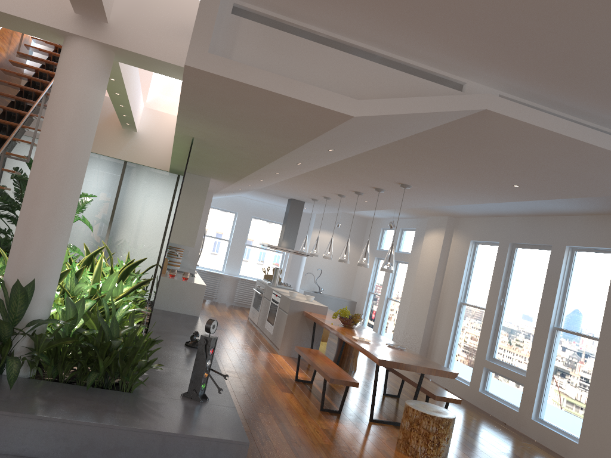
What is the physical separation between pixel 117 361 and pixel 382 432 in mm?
2827

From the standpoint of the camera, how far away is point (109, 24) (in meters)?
3.46

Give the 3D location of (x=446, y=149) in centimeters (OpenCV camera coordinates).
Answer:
(106, -60, 399)

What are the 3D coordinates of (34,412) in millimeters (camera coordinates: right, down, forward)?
(-1456, 987, 2847)

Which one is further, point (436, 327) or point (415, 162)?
point (436, 327)

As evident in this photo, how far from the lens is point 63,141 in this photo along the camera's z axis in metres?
3.41

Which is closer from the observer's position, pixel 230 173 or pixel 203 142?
pixel 203 142

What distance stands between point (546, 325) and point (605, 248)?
1.18m

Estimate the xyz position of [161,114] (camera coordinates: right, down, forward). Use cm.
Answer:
(-208, -167, 768)

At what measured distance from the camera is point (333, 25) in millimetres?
2740

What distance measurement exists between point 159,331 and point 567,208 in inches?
188

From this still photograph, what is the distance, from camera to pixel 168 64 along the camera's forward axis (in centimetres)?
359

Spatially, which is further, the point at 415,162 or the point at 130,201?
the point at 130,201

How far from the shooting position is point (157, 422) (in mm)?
3095

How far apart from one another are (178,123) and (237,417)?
2.14 meters

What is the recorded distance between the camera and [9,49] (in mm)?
6457

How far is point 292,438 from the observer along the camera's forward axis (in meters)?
4.44

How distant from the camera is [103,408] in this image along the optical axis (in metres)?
3.12

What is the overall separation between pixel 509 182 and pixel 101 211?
5.56m

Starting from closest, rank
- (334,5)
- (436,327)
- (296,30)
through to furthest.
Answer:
(334,5) → (296,30) → (436,327)

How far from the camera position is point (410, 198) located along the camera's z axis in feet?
22.3

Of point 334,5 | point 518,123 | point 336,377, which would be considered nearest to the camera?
point 334,5

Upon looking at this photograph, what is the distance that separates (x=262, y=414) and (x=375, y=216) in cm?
744
